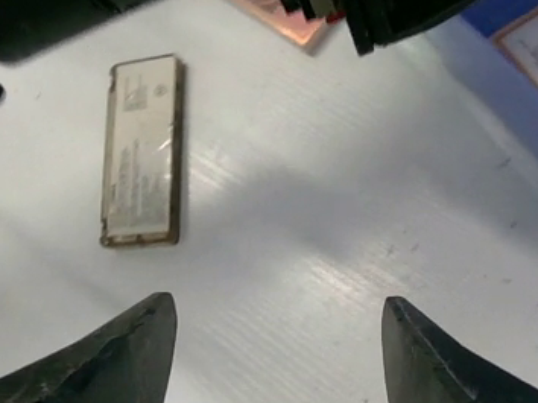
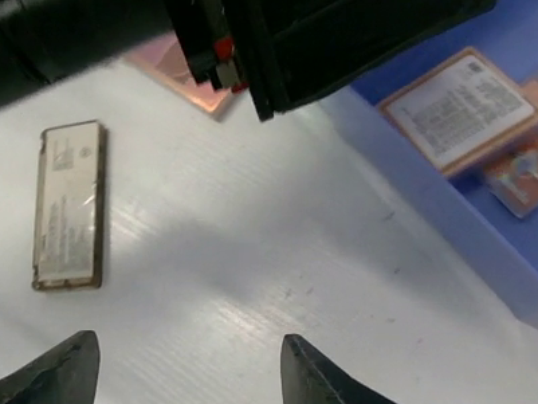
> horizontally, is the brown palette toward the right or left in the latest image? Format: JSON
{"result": "left"}
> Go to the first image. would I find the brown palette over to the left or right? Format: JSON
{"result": "left"}
